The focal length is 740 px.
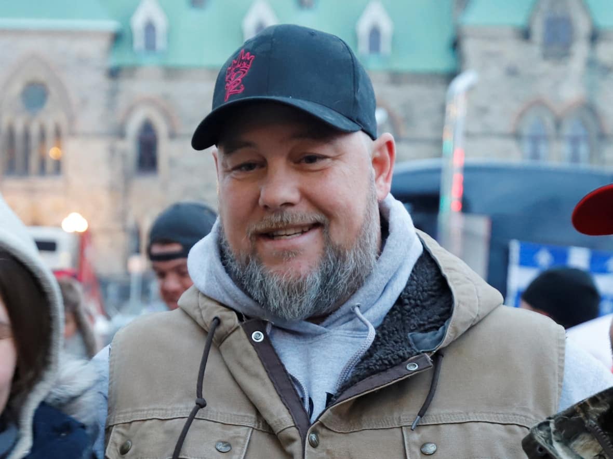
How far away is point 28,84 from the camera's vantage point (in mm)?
24312

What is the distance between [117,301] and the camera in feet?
74.7

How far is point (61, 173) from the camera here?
24.7 metres

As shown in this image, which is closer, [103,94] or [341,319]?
[341,319]

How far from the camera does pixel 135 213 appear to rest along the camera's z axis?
2453cm

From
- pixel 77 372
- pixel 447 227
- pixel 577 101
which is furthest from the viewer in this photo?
pixel 577 101

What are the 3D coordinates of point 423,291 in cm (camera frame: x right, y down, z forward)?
(28, 15, 177)

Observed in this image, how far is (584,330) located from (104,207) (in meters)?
22.4

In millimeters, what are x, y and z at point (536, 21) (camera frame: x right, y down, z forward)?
(7441, -6760, 23938)

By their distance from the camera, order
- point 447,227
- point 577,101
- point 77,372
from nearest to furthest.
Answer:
point 77,372 < point 447,227 < point 577,101

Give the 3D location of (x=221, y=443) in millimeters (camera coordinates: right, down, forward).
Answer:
(-185, 465, 1603)

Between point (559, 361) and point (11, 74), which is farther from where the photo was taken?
point (11, 74)

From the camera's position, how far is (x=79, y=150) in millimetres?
24359

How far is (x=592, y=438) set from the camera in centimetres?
133

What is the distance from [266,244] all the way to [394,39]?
82.0 feet

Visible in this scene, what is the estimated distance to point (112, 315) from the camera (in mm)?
19969

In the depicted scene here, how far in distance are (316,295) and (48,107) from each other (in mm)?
24506

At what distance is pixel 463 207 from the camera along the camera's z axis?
9.13 metres

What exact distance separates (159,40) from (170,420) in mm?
25043

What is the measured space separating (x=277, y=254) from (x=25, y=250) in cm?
60

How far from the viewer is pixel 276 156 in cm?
171

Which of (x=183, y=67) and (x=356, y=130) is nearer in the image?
(x=356, y=130)

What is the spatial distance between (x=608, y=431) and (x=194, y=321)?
0.98 meters
